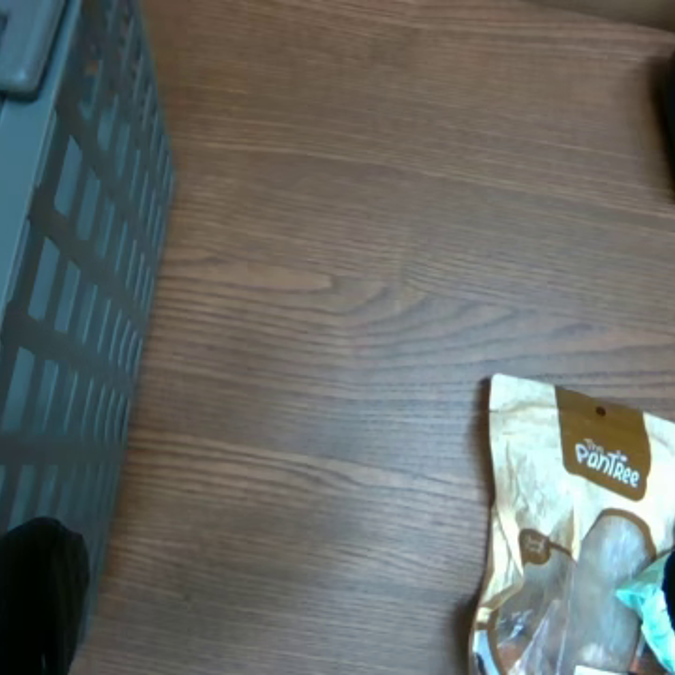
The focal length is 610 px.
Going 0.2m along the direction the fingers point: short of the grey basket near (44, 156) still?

No.

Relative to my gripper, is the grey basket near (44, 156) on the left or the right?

left

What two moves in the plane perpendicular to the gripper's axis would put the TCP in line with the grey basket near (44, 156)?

0.083m to the left, then 0.046m up.

